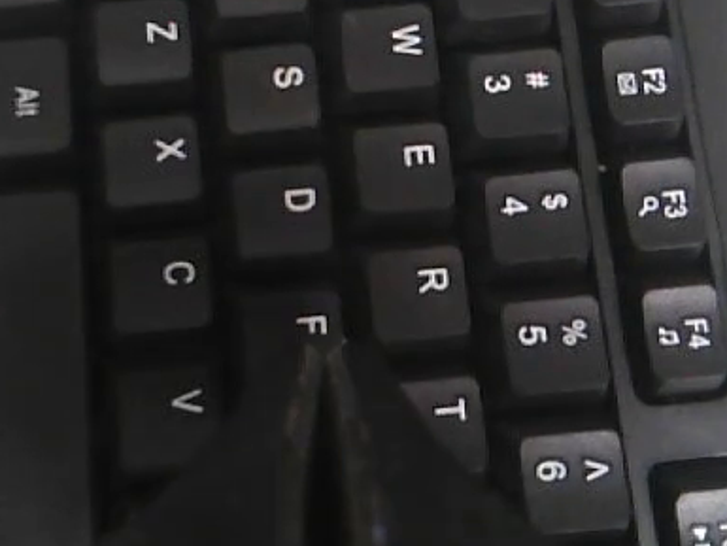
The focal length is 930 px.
sensor-to-surface at 210,263 distance: 136mm
the surface at 38,33 camera depth: 138mm
the surface at 391,193 distance from viewpoint: 137mm
